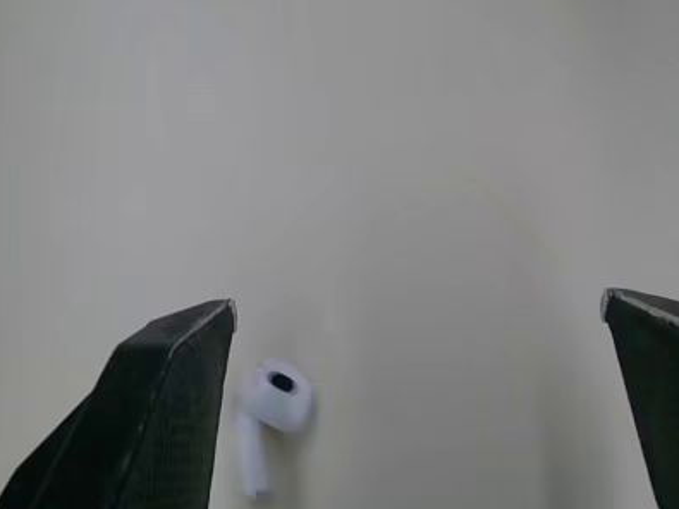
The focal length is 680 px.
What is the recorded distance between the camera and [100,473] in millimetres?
64

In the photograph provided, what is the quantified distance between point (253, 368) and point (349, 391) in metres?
0.023

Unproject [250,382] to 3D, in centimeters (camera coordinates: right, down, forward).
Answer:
(-2.1, 3.0, 15.6)

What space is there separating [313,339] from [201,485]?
0.073 m

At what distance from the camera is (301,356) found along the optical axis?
158mm

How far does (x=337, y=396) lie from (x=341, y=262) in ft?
0.104

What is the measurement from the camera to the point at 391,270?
0.534ft

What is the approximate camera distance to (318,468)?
155mm

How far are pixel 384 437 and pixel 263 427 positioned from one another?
28mm

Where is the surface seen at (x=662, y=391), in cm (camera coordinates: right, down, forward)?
(4.1, 1.7, 8.3)

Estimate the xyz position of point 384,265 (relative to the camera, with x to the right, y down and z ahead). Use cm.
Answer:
(1.1, 0.3, 16.3)

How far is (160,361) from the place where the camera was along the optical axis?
77 millimetres

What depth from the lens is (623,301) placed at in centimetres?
9.7

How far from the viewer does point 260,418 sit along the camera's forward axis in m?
0.155

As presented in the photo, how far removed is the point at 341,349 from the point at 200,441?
0.075 meters

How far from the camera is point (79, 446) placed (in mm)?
67

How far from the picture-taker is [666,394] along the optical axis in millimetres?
83
